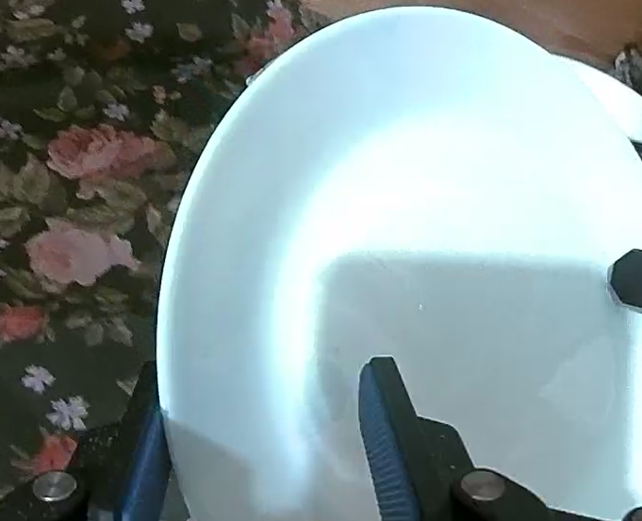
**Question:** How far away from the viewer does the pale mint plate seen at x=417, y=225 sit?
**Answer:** 15.1 cm.

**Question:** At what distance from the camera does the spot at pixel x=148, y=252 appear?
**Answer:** The spot at pixel x=148, y=252 sits about 25.1 cm away.

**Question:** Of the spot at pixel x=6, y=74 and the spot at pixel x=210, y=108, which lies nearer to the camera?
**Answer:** The closer one is the spot at pixel x=6, y=74.

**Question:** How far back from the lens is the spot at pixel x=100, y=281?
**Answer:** That's 23.1 cm.

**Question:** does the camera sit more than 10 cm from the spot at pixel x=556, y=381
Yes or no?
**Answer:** yes

